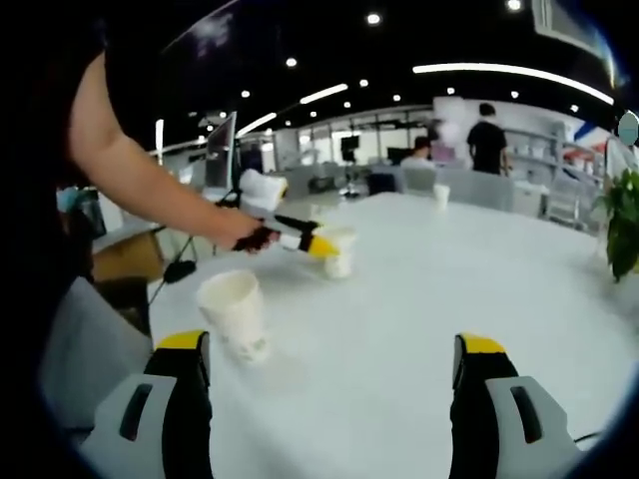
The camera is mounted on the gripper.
Of the small cup @ (439, 196) and the spot at (230, 99), nearest the camera position is the small cup @ (439, 196).
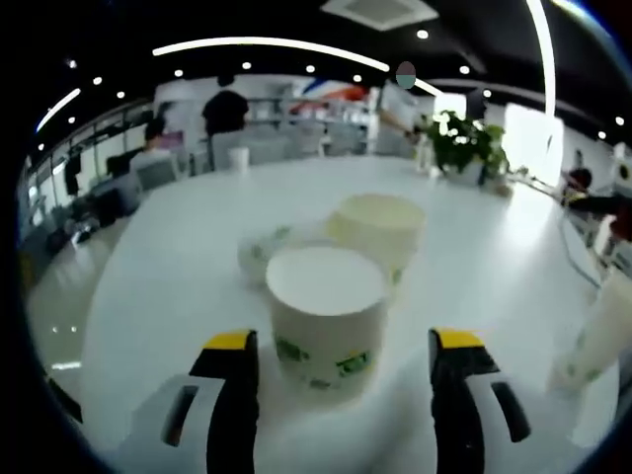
Of the spot at (410, 378) and the upside-down paper cup @ (326, 321), nearest the camera position is the upside-down paper cup @ (326, 321).
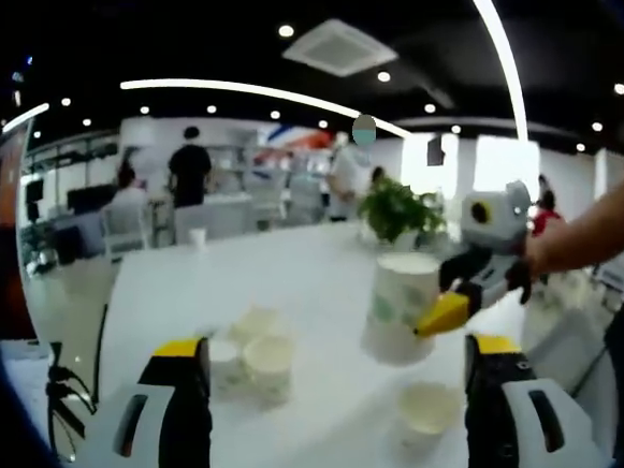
Of the spot at (414, 175) and the potted plant @ (397, 207), nearest the camera position is the potted plant @ (397, 207).
